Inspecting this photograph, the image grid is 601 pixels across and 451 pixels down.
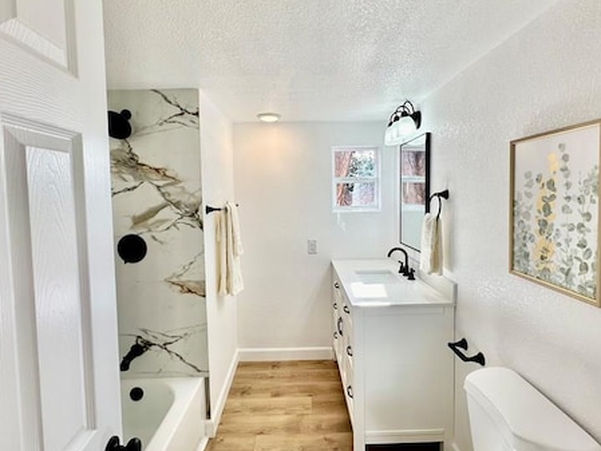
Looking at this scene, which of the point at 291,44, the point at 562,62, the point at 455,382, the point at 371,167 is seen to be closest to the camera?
the point at 562,62

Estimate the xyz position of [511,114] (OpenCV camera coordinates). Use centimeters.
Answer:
(83, -44, 142)

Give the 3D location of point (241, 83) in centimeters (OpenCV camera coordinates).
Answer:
(-33, -80, 204)

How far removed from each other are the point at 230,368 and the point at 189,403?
0.97 metres

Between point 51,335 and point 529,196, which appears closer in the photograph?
point 51,335

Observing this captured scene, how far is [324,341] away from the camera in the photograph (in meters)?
3.42

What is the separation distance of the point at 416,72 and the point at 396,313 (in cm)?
131

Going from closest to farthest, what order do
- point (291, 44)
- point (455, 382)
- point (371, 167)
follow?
point (291, 44) < point (455, 382) < point (371, 167)

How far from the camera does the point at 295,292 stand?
336cm

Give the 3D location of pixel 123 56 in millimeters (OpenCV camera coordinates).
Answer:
(-785, -754, 1629)

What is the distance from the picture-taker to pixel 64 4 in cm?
70

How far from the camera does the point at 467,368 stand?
1916 millimetres

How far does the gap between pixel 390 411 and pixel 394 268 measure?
1180 mm

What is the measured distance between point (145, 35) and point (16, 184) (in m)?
1.08

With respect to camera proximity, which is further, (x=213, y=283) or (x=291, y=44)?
(x=213, y=283)

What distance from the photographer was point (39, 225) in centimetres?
63

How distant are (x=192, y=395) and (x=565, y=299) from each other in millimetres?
1936

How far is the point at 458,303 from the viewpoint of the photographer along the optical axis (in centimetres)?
200

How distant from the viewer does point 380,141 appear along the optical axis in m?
3.27

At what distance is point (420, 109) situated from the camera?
250 centimetres

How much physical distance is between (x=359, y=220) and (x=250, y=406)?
172cm

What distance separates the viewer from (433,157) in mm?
2302

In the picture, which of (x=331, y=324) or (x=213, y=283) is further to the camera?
(x=331, y=324)
